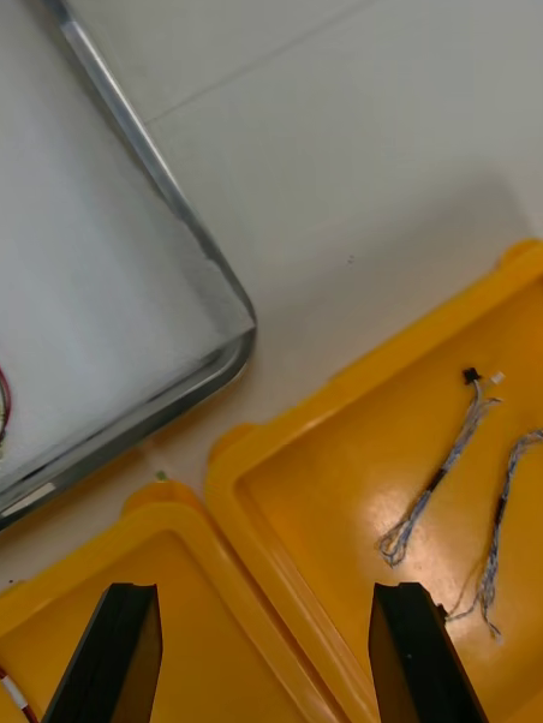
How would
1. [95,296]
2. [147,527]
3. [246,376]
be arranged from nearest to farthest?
1. [147,527]
2. [95,296]
3. [246,376]

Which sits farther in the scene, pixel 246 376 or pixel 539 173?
pixel 539 173

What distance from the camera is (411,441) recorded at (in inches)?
13.17

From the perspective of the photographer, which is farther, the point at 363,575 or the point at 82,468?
the point at 363,575

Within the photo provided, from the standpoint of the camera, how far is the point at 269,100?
0.307 metres

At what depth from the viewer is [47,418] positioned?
0.284 metres

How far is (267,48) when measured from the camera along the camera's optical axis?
306 millimetres

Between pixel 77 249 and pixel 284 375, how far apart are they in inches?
5.94

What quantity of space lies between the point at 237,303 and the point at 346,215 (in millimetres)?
108

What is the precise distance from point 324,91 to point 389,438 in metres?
0.238

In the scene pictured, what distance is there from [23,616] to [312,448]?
0.617 ft

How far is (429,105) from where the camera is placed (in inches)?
13.01

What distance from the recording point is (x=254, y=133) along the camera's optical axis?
1.006 feet

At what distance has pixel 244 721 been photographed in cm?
31.8

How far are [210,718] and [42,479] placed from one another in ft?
0.659

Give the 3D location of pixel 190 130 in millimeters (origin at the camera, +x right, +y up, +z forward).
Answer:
(-51, 146, 298)

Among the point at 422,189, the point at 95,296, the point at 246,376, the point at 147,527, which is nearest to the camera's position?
the point at 147,527

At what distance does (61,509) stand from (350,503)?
18.8cm

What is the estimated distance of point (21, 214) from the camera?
27.8 cm

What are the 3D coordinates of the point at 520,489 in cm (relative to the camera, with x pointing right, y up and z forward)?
(18.8, -9.6, 35.5)

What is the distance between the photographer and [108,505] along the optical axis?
0.298 metres

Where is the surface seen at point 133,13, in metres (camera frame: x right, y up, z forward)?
(-0.084, 0.213, 0.288)

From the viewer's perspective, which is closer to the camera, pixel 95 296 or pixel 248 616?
pixel 248 616
